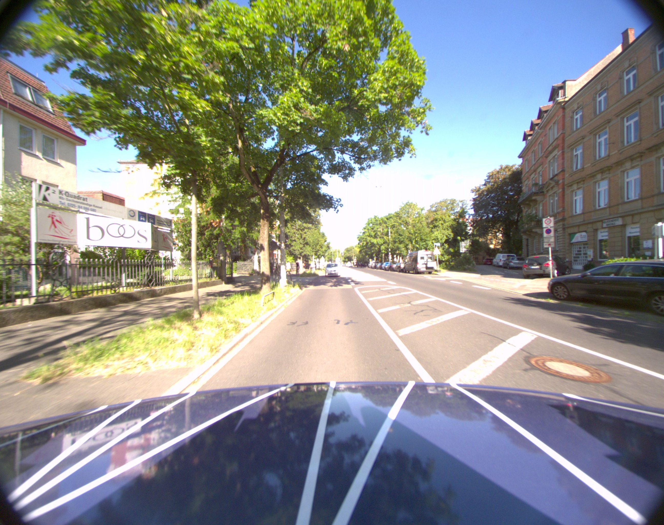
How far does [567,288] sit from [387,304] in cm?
668

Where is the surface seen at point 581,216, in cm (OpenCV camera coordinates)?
(2176, -421, 2045)

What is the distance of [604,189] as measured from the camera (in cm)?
1841

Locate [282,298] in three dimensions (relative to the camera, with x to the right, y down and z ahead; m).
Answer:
(-2.11, 1.36, 9.66)

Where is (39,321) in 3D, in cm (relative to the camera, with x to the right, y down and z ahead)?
(-685, 130, 543)

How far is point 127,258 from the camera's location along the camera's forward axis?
10776 mm

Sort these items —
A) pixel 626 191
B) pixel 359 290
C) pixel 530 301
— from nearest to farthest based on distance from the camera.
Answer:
pixel 530 301 < pixel 359 290 < pixel 626 191

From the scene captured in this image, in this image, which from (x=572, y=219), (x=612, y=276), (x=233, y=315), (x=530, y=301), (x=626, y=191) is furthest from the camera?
(x=572, y=219)

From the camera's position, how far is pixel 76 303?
261 inches

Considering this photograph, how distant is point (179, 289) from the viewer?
407 inches

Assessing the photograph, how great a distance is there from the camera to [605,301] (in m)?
7.41

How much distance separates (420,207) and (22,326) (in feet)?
186

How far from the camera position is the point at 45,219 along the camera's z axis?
678 centimetres

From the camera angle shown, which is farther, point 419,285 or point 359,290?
point 419,285

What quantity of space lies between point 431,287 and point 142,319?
43.1ft

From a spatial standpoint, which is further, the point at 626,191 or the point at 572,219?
the point at 572,219

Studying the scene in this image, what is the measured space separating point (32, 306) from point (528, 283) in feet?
71.0

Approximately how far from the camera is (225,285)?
14347 millimetres

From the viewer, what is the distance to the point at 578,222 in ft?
66.9

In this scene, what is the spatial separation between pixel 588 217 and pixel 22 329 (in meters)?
32.4

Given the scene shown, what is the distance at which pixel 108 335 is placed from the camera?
495 cm

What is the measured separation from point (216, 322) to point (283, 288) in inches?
284
